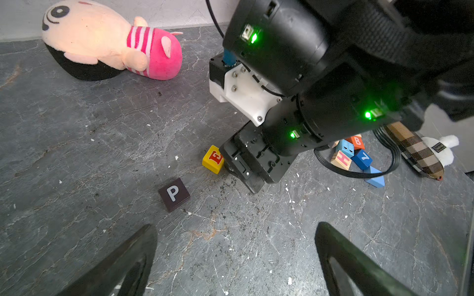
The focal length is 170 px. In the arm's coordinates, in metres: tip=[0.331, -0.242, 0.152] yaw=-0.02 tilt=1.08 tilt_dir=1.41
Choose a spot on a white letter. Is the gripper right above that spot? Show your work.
White letter: at (356, 142)
Going straight down, the gripper lands at: (209, 248)
Offset right in the picture ~ 0.297 m
Offset up in the picture ~ 0.186 m
Picture right, in the arm's axes = (cos(yaw), sin(yaw)) = (cos(-0.02), sin(-0.02)) = (1.000, -0.020)
Picture up, in the arm's axes = (-sin(yaw), cos(yaw)) = (0.020, 1.000)
Move = offset right * picture right + offset up * picture up = 0.297 * (1.000, -0.020) + 0.186 * (0.020, 1.000) = (0.301, 0.180) m
Goal = tip + move = (0.331, -0.242) + (0.301, 0.180) = (0.632, -0.062) m
Distance to move = sqrt(0.301**2 + 0.180**2) = 0.351 m
Lined up (within 0.02 m)? 0.351 >= 0.02, so no
